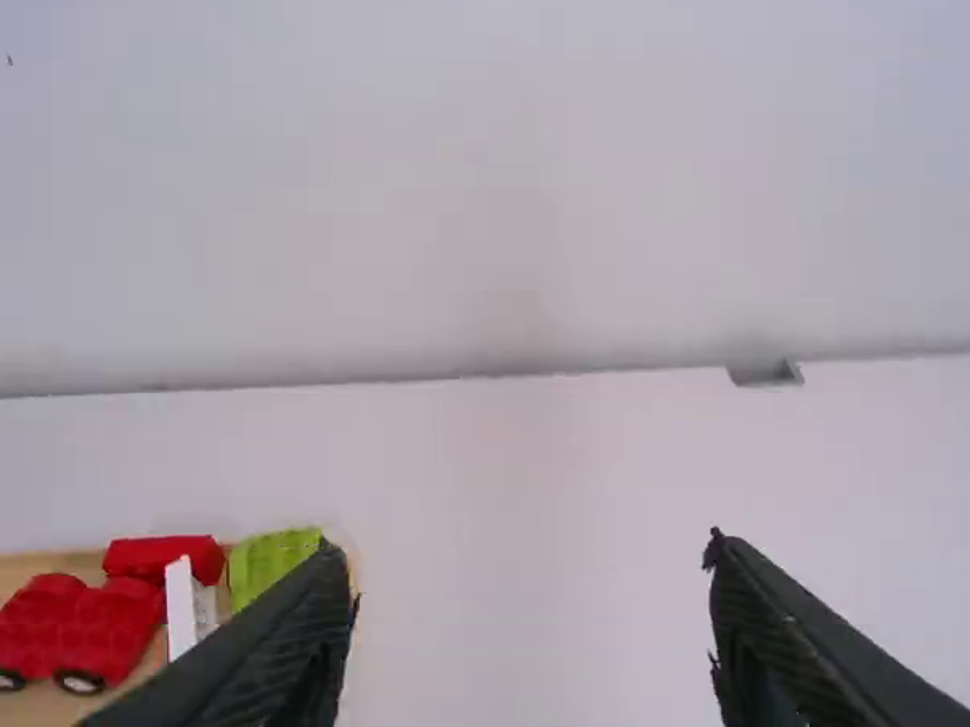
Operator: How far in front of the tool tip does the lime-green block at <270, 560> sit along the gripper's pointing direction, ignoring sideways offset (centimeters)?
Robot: 22.8 centimeters
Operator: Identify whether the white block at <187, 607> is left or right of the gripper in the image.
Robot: Left
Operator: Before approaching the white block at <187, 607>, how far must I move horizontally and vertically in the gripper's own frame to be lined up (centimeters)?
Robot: 19.8 centimeters to the left, 22.1 centimeters down
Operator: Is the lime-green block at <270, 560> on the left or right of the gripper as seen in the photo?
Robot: Left
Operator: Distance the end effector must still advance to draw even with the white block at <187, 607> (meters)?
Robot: 0.187 meters
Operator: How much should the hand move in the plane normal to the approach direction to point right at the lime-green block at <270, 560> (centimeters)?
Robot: 16.5 centimeters to the left, 22.5 centimeters down
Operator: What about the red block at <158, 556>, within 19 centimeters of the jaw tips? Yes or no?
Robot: No
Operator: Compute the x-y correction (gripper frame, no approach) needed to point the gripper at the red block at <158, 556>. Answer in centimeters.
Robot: 23.6 centimeters to the left, 22.1 centimeters down
